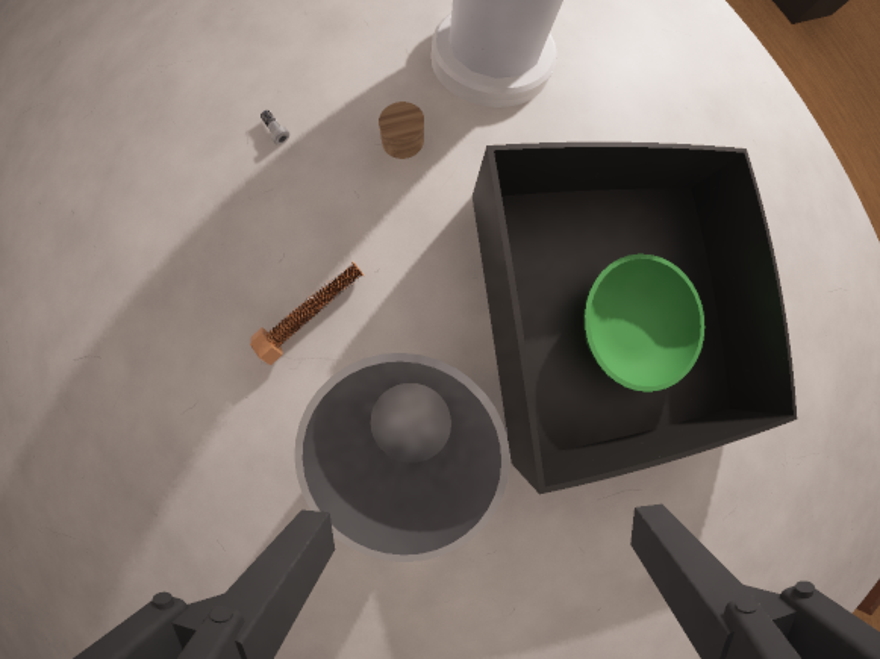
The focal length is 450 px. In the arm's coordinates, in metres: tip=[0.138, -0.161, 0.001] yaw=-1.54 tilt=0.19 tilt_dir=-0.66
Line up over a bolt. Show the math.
Bolt: pixel (300, 317)
Going straight down, the gripper lands at: (458, 466)
Offset right in the picture ~ -0.088 m
Offset up in the picture ~ 0.079 m
Picture right, in the arm's axes = (cos(yaw), sin(yaw)) = (cos(-1.54), sin(-1.54)) = (0.031, -1.000)
Picture up, in the arm's axes = (-sin(yaw), cos(yaw)) = (1.000, 0.031)
Move = offset right * picture right + offset up * picture up = -0.088 * (0.031, -1.000) + 0.079 * (1.000, 0.031) = (0.076, 0.090) m
New position = tip + move = (0.138, -0.161) + (0.076, 0.090) = (0.214, -0.071) m
Distance to move = sqrt(0.076**2 + 0.090**2) = 0.118 m
Already lined up (within 0.02 m)? 0.118 >= 0.02, so no
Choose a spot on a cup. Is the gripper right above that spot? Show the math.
Cup: pixel (402, 456)
Going straight down, the gripper lands at: (458, 466)
Offset right in the picture ~ -0.030 m
Offset up in the picture ~ -0.004 m
Picture right, in the arm's axes = (cos(yaw), sin(yaw)) = (cos(-1.54), sin(-1.54)) = (0.031, -1.000)
Picture up, in the arm's axes = (-sin(yaw), cos(yaw)) = (1.000, 0.031)
Move = offset right * picture right + offset up * picture up = -0.030 * (0.031, -1.000) + (-0.004) * (1.000, 0.031) = (-0.005, 0.030) m
New position = tip + move = (0.138, -0.161) + (-0.005, 0.030) = (0.133, -0.131) m
Distance to move = sqrt((-0.005)**2 + 0.030**2) = 0.030 m
Lined up (within 0.02 m)? 0.030 >= 0.02, so no
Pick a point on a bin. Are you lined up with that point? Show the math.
Bin: pixel (556, 268)
Going straight down, the gripper lands at: (458, 466)
Offset right in the picture ~ 0.067 m
Offset up in the picture ~ 0.110 m
Picture right, in the arm's axes = (cos(yaw), sin(yaw)) = (cos(-1.54), sin(-1.54)) = (0.031, -1.000)
Picture up, in the arm's axes = (-sin(yaw), cos(yaw)) = (1.000, 0.031)
Move = offset right * picture right + offset up * picture up = 0.067 * (0.031, -1.000) + 0.110 * (1.000, 0.031) = (0.112, -0.064) m
New position = tip + move = (0.138, -0.161) + (0.112, -0.064) = (0.250, -0.225) m
Distance to move = sqrt(0.112**2 + (-0.064)**2) = 0.129 m
Lined up (within 0.02 m)? 0.129 >= 0.02, so no
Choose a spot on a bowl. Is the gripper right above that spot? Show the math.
Bowl: pixel (644, 323)
Going straight down, the gripper lands at: (458, 466)
Offset right in the picture ~ 0.125 m
Offset up in the picture ~ 0.074 m
Picture right, in the arm's axes = (cos(yaw), sin(yaw)) = (cos(-1.54), sin(-1.54)) = (0.031, -1.000)
Picture up, in the arm's axes = (-sin(yaw), cos(yaw)) = (1.000, 0.031)
Move = offset right * picture right + offset up * picture up = 0.125 * (0.031, -1.000) + 0.074 * (1.000, 0.031) = (0.078, -0.123) m
New position = tip + move = (0.138, -0.161) + (0.078, -0.123) = (0.216, -0.284) m
Distance to move = sqrt(0.078**2 + (-0.123)**2) = 0.146 m
Lined up (within 0.02 m)? 0.146 >= 0.02, so no
